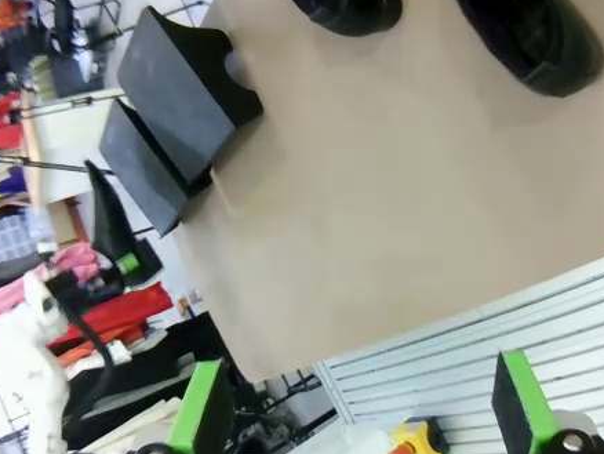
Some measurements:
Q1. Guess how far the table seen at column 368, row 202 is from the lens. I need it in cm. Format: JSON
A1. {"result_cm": 62.1}

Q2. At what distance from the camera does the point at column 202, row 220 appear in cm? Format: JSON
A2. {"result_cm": 101.1}

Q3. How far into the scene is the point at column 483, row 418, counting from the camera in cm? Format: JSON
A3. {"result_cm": 75.6}

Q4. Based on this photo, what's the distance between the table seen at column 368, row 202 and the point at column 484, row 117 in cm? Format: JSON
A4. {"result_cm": 20.4}

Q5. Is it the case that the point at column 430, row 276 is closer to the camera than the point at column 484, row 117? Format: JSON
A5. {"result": false}

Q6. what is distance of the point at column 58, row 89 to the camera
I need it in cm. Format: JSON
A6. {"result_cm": 398.7}

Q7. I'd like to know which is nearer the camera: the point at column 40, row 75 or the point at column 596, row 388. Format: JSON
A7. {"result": "point at column 596, row 388"}

